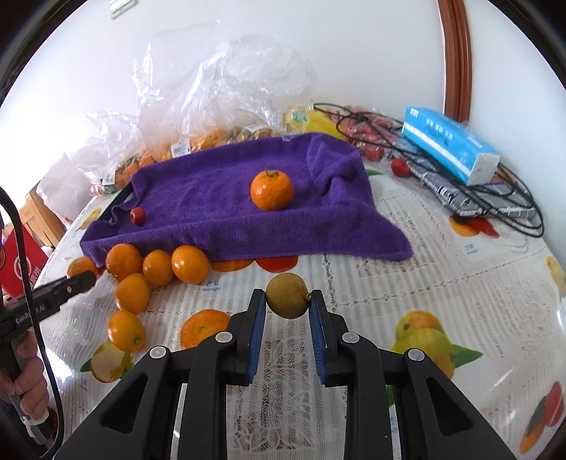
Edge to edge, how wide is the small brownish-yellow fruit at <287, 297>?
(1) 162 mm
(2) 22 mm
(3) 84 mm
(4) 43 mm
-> (2) 22 mm
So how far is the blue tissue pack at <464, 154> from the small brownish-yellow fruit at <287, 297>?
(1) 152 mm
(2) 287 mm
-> (2) 287 mm
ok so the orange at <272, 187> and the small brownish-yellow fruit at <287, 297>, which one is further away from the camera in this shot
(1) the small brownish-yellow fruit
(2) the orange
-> (2) the orange
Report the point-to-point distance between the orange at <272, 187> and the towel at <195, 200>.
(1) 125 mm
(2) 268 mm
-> (1) 125 mm
